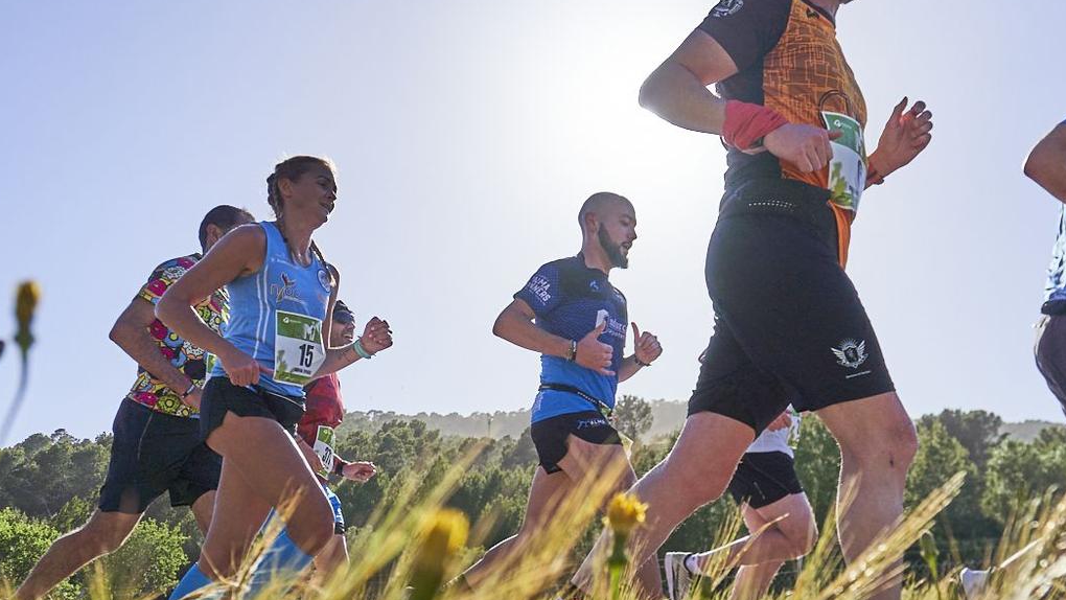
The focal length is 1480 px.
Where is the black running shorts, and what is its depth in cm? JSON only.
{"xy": [782, 314], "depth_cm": 326.6}
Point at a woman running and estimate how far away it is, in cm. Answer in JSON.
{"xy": [268, 366], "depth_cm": 415.8}
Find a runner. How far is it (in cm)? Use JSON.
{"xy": [792, 240], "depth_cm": 332.4}
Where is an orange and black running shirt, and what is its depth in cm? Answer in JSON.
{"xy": [792, 90], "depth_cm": 347.2}
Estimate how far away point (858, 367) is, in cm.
318.2
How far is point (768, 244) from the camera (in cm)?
333.4
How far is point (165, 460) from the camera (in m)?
5.441
